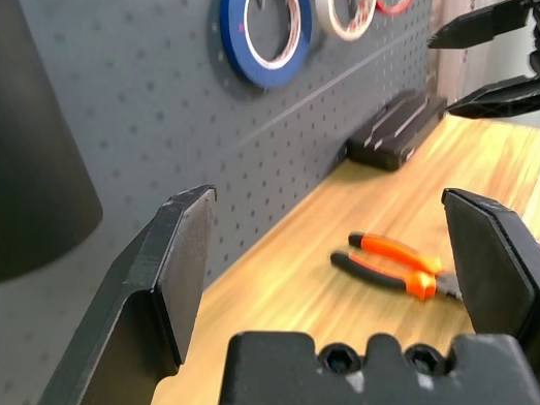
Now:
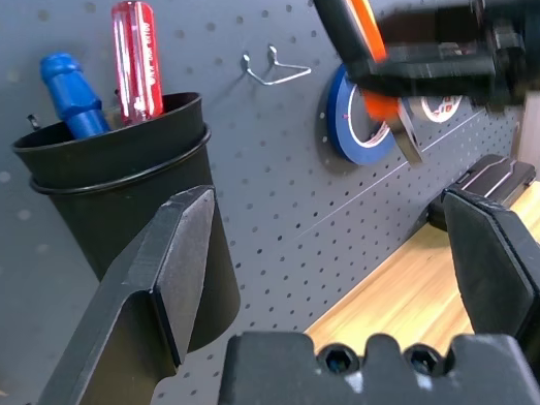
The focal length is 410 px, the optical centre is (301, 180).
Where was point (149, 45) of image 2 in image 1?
out of view
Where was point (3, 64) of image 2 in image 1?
out of view
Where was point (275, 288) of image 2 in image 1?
hidden
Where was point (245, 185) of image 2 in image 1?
[123, 103]
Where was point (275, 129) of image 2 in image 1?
[155, 37]
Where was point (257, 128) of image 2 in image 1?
[131, 33]
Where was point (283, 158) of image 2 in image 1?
[170, 74]
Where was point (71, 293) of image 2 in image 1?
out of view
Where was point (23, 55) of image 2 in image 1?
out of view
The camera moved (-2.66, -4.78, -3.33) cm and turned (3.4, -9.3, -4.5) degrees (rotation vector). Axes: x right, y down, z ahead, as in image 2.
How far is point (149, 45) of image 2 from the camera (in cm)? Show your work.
In image 1: out of view, so can't triangulate
Estimated depth: about 21.1 cm
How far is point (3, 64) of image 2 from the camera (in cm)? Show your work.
In image 1: out of view, so can't triangulate
Estimated depth: about 20.7 cm
